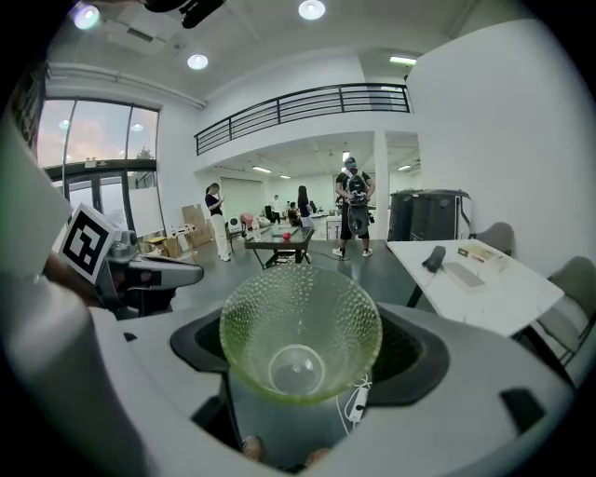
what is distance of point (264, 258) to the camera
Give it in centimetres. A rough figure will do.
It's roughly 261 centimetres from the lens.
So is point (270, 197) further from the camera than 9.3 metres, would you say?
nope
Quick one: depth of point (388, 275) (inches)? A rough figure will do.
About 64 inches from the camera.
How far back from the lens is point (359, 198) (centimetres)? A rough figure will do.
The camera is 182 centimetres from point (359, 198).
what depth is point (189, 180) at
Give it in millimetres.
Somewhere near 3681 millimetres.
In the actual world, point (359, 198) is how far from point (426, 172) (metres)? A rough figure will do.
Approximately 1.77 metres.
